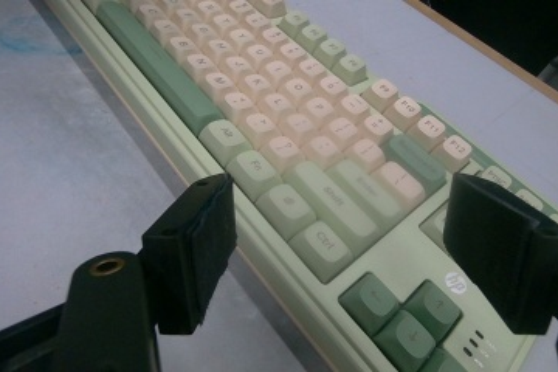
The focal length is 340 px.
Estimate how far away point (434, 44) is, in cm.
37.3
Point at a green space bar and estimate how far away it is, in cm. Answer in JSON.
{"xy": [197, 110], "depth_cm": 16.6}
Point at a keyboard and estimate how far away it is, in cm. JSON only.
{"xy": [261, 104], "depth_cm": 18.5}
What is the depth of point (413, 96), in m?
0.289
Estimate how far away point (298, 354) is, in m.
0.135
